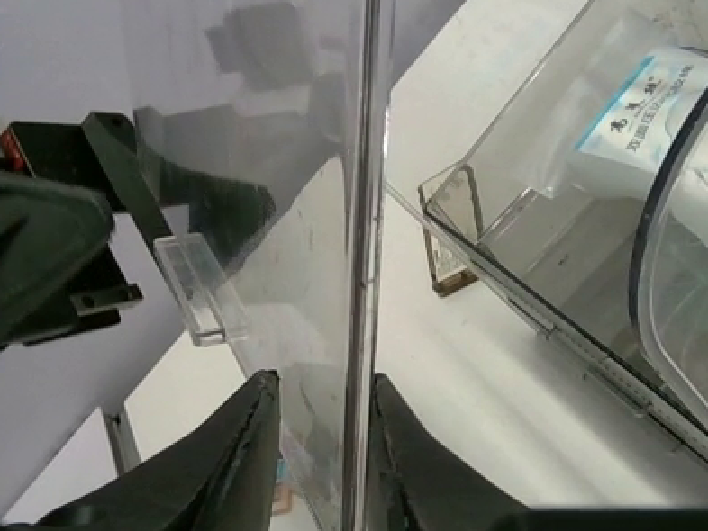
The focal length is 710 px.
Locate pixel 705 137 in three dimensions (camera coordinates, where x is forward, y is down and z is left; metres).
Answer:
(0.312, -0.056, -0.154)

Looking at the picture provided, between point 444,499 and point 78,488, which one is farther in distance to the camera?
point 78,488

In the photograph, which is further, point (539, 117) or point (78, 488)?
point (78, 488)

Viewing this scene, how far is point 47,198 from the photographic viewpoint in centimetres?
22.7

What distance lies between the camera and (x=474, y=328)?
54.9 centimetres

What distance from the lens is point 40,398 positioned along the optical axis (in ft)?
2.752

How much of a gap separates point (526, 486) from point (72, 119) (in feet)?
1.830

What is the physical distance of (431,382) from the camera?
0.547 metres

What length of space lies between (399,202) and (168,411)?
0.342 m

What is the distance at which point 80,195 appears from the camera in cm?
22.3

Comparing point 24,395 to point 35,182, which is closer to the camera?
point 35,182

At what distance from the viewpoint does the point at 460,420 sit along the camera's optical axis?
0.512m

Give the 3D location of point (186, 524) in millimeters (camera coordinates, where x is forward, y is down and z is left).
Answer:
(73, 28, 18)

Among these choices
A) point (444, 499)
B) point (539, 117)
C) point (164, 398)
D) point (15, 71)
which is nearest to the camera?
point (444, 499)

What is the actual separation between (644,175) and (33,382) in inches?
29.07

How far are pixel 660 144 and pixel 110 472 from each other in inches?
26.37

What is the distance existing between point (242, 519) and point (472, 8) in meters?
0.767

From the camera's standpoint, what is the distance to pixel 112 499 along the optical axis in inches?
3.17

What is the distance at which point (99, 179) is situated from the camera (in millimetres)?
335

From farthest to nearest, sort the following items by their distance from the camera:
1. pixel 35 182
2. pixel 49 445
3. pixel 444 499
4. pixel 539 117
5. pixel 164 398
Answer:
1. pixel 49 445
2. pixel 164 398
3. pixel 539 117
4. pixel 35 182
5. pixel 444 499

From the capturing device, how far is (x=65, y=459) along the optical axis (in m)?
0.847

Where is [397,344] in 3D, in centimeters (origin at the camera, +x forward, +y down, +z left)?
(59.5, 6.7, -3.7)

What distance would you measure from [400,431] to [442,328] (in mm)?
468
